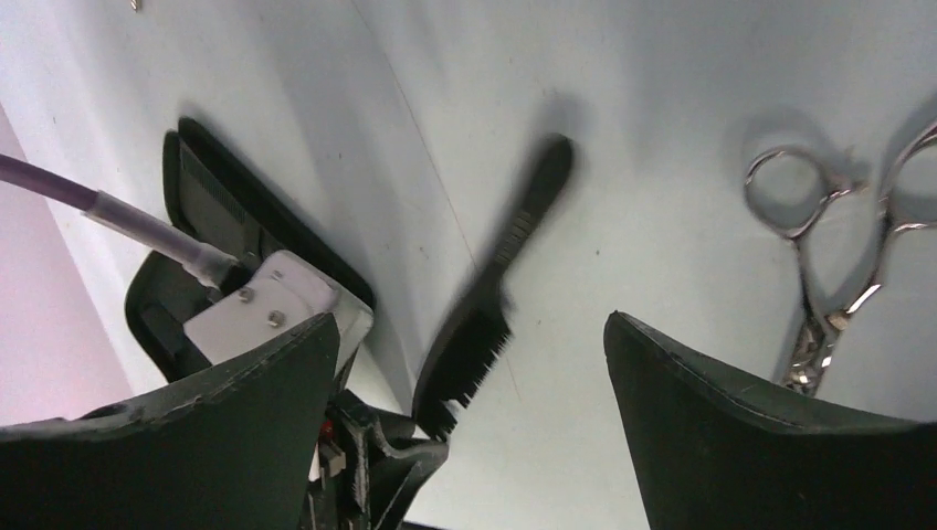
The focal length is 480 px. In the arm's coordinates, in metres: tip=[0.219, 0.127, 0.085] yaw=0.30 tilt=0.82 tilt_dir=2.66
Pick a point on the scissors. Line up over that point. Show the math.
Scissors: pixel (824, 325)
Where the gripper would land: (574, 261)
Offset right in the picture ~ 0.089 m
Offset up in the picture ~ -0.002 m
Picture right, in the arm's axes = (cos(yaw), sin(yaw)) = (cos(0.30), sin(0.30)) = (0.955, 0.296)
Picture up, in the arm's axes = (-sin(yaw), cos(yaw)) = (-0.296, 0.955)
Move = offset right * picture right + offset up * picture up = 0.089 * (0.955, 0.296) + (-0.002) * (-0.296, 0.955) = (0.086, 0.024) m
Target = tip + move = (0.219, 0.127) + (0.086, 0.024) = (0.305, 0.151) m
Distance to move = sqrt(0.086**2 + 0.024**2) = 0.089 m
Already lined up (within 0.02 m)? 0.089 >= 0.02, so no
